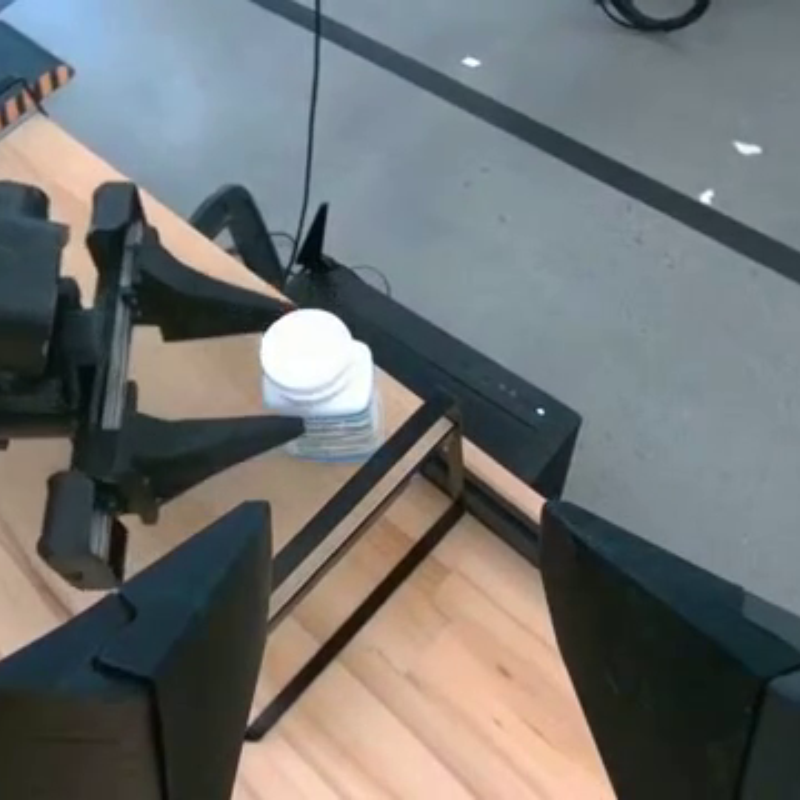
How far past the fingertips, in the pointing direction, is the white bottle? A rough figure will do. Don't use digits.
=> one hundred ninety-five millimetres
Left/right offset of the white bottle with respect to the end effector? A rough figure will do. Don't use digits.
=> left: twenty-two millimetres
